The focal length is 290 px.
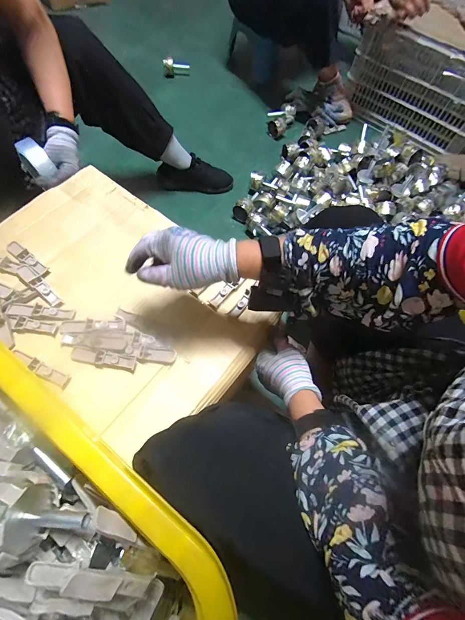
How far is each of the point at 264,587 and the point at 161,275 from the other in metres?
0.626

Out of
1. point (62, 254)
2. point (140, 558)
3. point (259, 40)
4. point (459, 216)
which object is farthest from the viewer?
point (259, 40)

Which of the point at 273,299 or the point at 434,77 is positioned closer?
the point at 273,299

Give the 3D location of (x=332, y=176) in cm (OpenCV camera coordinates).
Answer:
(31.8, -42.6, 93.6)

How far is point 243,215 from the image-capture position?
0.891m

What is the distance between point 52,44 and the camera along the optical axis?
22.96 inches

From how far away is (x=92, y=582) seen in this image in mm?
257

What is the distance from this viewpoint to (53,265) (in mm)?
509

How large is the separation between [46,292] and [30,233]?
0.483ft

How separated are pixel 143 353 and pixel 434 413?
1.168ft

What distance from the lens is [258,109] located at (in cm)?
111.2

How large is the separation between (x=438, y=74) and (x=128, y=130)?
1058 mm

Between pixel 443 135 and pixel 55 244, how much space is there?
1245mm

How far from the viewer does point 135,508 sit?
27.6 cm

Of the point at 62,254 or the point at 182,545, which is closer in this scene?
the point at 182,545

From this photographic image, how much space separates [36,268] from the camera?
492mm

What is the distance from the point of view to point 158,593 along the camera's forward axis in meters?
0.343

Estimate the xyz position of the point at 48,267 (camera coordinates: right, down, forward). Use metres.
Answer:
(-0.313, -0.073, 0.502)

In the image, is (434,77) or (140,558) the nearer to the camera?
(140,558)

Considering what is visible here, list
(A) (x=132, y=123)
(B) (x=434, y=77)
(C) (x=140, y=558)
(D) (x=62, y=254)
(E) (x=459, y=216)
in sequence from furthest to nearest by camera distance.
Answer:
1. (B) (x=434, y=77)
2. (E) (x=459, y=216)
3. (A) (x=132, y=123)
4. (D) (x=62, y=254)
5. (C) (x=140, y=558)

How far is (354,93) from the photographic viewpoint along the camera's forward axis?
1089mm

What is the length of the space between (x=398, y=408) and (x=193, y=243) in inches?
12.19

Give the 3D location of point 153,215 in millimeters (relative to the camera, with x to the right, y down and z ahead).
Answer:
(-149, -178, 555)
